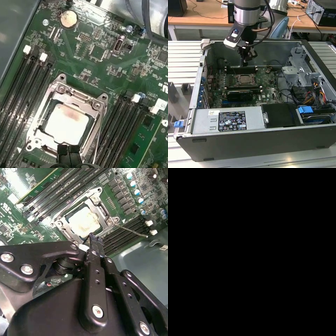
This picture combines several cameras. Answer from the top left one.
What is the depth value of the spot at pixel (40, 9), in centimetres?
It's roughly 23.9 cm from the lens.
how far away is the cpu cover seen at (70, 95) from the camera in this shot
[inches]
The cpu cover seen at (70, 95) sits about 9.6 in away.
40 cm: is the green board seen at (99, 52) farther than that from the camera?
No
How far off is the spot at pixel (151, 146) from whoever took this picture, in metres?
Estimated at 0.262 m.
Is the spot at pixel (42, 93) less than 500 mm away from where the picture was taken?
Yes
